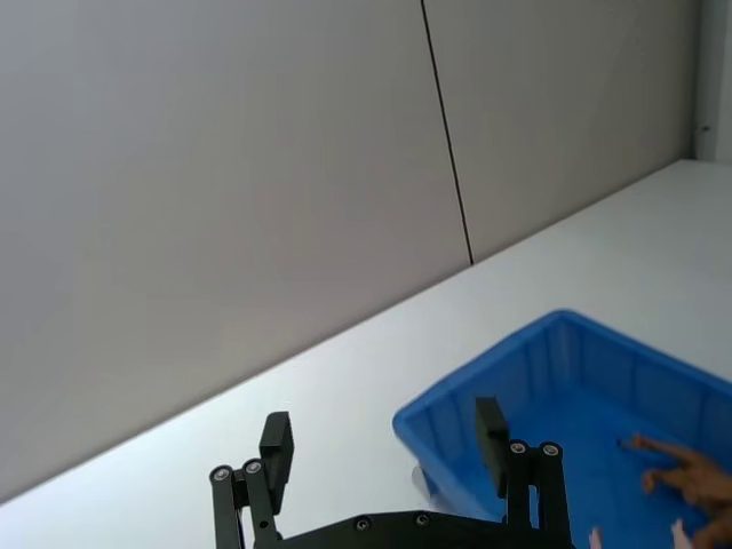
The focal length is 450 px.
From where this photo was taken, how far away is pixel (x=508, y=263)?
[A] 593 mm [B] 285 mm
A
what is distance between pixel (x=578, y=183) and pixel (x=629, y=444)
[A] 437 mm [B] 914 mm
A
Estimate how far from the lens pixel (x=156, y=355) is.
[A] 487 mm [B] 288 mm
A
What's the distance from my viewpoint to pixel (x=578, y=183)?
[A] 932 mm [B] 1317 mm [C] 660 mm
C
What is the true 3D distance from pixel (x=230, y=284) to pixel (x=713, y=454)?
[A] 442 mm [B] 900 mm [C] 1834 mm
A
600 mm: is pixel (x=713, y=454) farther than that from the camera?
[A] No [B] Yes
A
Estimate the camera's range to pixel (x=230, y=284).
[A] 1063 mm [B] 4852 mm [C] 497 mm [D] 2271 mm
C
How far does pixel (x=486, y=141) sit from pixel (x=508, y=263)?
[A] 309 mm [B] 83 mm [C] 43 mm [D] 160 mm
D
